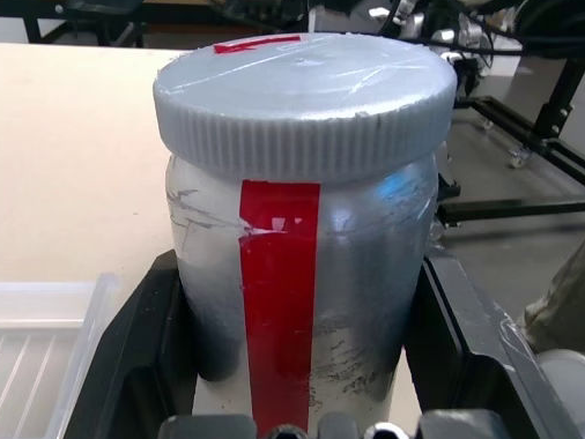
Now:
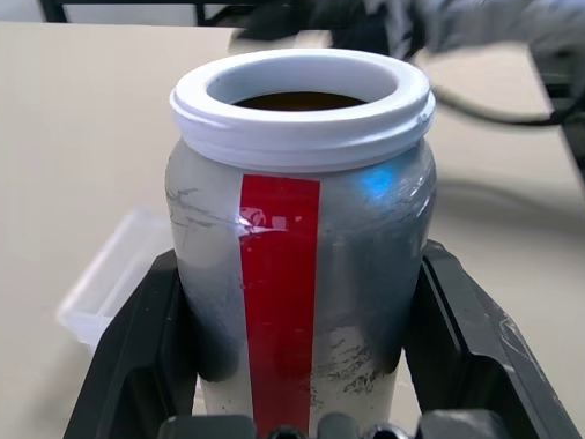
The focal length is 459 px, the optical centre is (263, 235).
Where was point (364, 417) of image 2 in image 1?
on the gripper
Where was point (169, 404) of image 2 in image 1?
on the gripper
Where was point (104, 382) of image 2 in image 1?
on the gripper
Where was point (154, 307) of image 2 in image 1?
on the gripper
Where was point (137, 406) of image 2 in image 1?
on the gripper
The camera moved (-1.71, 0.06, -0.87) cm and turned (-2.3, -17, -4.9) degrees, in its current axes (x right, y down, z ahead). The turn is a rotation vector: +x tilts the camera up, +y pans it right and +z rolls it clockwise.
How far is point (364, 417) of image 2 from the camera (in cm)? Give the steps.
Match in image 1: it moves with the camera, so can't triangulate
Estimated depth ≈ 9.8 cm
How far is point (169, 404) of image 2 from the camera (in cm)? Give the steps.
Match in image 1: it moves with the camera, so can't triangulate
Estimated depth ≈ 8.2 cm
